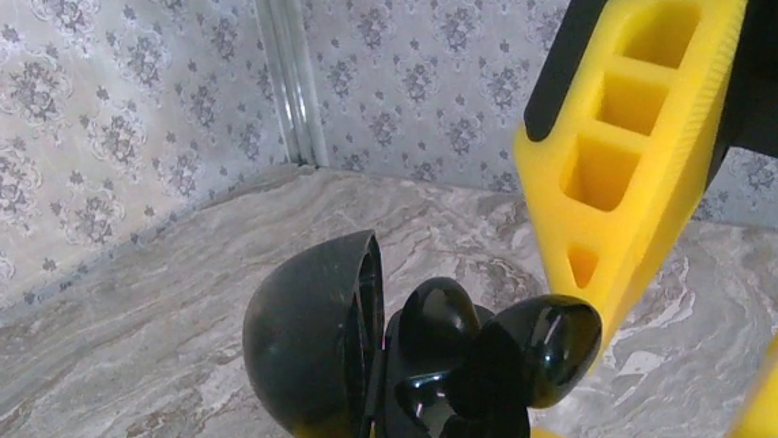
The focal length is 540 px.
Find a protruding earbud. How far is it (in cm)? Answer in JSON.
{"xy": [533, 351], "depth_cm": 6.4}
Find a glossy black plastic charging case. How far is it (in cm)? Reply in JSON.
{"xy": [445, 381], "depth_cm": 7.2}
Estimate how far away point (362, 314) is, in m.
0.071
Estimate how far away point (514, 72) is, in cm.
60.8
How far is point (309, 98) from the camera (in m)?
0.752
